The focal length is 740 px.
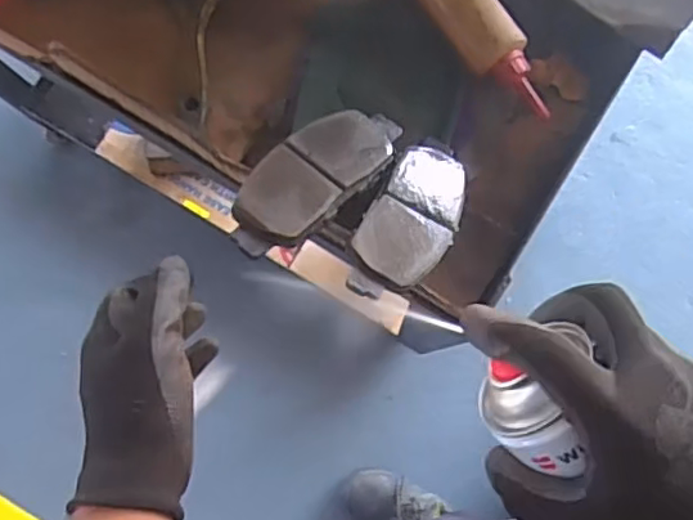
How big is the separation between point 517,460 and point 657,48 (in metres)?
0.326

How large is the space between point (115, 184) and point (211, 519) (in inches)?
24.85

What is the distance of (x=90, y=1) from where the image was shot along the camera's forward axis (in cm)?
56.5

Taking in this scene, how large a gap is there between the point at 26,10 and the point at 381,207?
30.9 cm

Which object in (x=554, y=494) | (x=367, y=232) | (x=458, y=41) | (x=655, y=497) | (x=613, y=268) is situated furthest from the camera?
(x=613, y=268)

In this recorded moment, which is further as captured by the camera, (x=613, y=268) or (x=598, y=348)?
(x=613, y=268)

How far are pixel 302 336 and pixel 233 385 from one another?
0.153 meters

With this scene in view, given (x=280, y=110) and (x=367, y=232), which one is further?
(x=280, y=110)

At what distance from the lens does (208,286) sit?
1.352m

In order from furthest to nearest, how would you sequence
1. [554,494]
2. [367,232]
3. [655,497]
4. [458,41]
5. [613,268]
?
[613,268] > [458,41] > [367,232] > [554,494] > [655,497]

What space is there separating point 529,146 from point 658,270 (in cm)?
85.4

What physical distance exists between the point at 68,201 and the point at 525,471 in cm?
126.8

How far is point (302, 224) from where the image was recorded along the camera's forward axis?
0.450 meters

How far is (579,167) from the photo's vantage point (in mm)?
1321

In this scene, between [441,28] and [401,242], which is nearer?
[401,242]

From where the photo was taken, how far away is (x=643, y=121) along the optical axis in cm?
133.7

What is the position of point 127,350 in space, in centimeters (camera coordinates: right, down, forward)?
(-11.8, 5.0, 41.1)

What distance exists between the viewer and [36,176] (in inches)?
56.74

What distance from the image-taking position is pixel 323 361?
4.387 ft

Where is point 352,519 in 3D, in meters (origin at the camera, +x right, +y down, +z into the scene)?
(0.012, 0.432, 1.221)

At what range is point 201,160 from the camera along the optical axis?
50.4cm

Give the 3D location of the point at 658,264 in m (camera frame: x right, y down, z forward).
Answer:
(0.559, 0.008, 1.279)

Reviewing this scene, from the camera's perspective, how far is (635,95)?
133.3 cm
